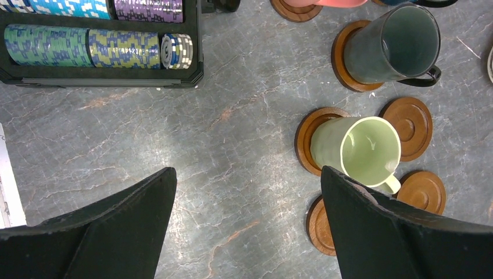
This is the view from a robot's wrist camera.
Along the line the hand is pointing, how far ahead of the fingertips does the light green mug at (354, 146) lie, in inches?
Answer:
6.0in
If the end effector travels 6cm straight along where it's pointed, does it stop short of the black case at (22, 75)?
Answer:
Yes
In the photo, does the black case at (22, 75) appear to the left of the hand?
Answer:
Yes
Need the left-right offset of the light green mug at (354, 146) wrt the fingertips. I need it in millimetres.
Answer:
Right: 162mm
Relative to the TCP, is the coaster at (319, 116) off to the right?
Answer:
Yes
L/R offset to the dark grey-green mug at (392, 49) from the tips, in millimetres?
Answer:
Right: 221mm
